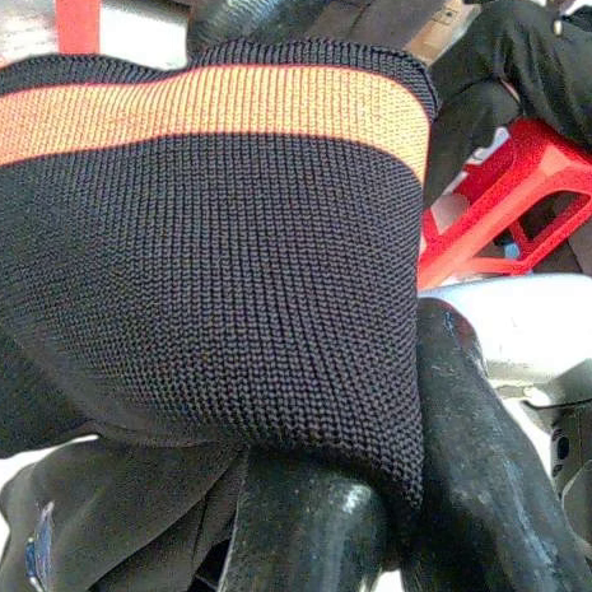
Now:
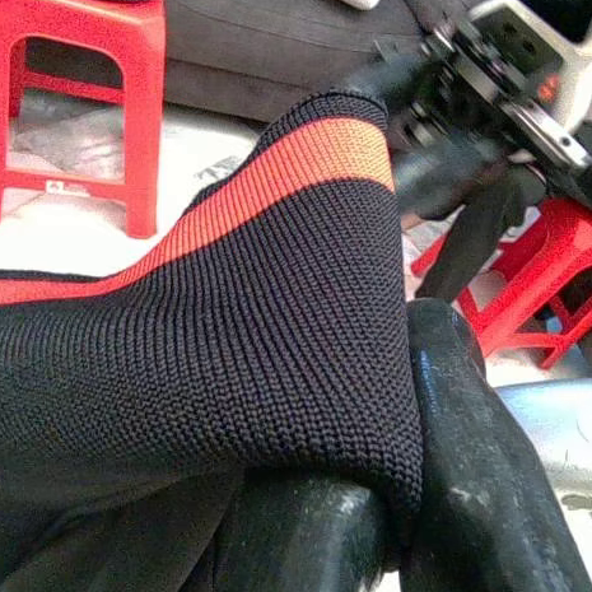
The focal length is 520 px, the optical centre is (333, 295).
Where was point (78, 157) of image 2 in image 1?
[6, 42]
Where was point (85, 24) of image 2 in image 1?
out of view
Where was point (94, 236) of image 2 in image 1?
hidden
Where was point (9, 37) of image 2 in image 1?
out of view
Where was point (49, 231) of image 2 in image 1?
out of view
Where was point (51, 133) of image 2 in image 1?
out of view
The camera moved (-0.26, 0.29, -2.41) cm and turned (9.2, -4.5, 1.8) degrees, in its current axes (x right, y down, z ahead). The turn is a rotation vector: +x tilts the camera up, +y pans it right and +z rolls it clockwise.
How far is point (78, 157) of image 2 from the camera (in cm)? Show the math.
Same point in image 1: (6, 42)
Lens distortion: small
Corrected for the turn = (6, 42) rotated by (-9.2, 4.5, -1.8) degrees = (72, 155)
Parallax in x = 72 − 78 = -6 px, too small to triangulate
Estimated depth ≈ 105.0 cm
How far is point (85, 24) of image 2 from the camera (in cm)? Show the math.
Same point in image 1: out of view, so can't triangulate
Estimated depth ≈ 74.0 cm
